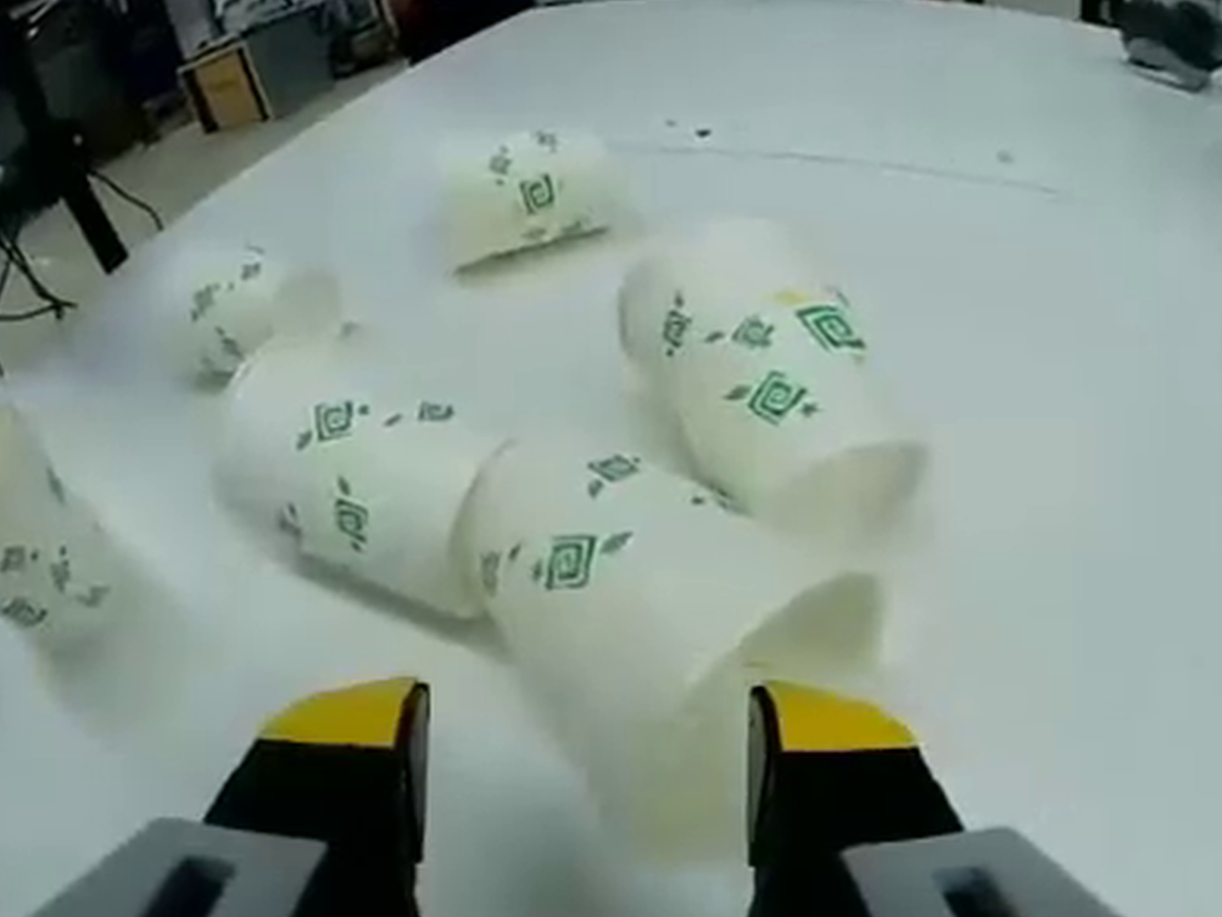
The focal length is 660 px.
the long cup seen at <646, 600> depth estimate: 11 centimetres
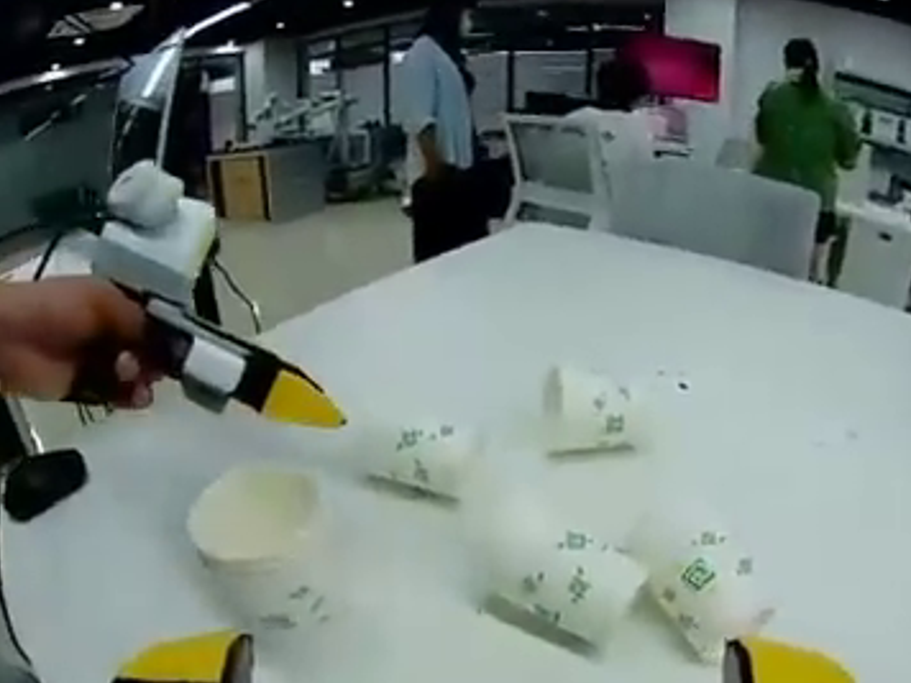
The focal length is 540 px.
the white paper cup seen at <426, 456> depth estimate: 38 centimetres
